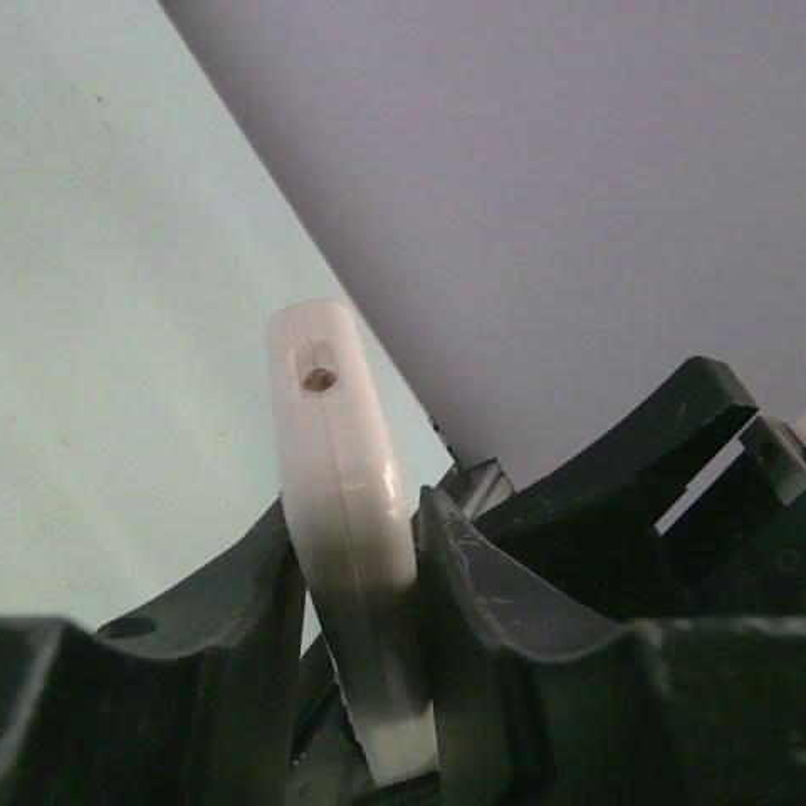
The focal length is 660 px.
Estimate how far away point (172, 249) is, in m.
0.546
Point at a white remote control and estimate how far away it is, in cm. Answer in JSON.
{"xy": [334, 422], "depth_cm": 10.6}
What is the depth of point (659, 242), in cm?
62.2
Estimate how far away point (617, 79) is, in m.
0.590
